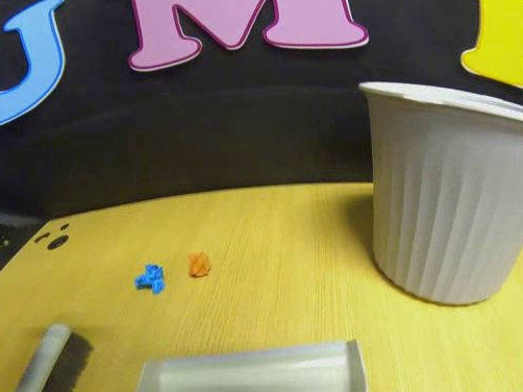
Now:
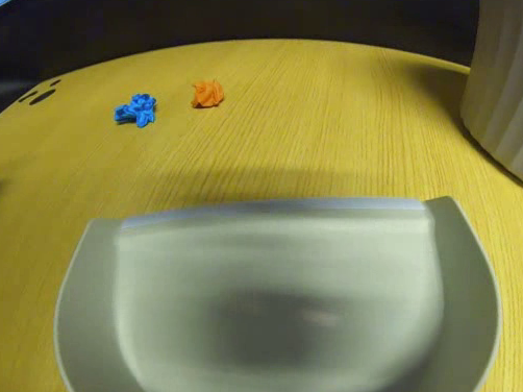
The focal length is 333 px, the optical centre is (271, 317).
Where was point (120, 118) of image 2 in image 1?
[139, 285]
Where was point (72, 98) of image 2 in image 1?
[88, 251]
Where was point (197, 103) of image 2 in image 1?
[193, 274]
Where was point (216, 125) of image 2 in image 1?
[209, 293]
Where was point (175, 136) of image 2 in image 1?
[183, 303]
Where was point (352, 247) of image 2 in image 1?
[301, 372]
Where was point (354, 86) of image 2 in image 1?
[300, 240]
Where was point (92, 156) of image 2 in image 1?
[125, 316]
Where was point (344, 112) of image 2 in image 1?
[292, 272]
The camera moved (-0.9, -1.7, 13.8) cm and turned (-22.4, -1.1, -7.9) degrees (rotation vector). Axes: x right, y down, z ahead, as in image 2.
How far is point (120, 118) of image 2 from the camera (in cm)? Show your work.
In image 1: (139, 285)
Lens distortion: too large to triangulate
Depth: about 24.2 cm
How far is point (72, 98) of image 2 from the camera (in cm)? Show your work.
In image 1: (88, 251)
Lens distortion: too large to triangulate
Depth: about 30.8 cm
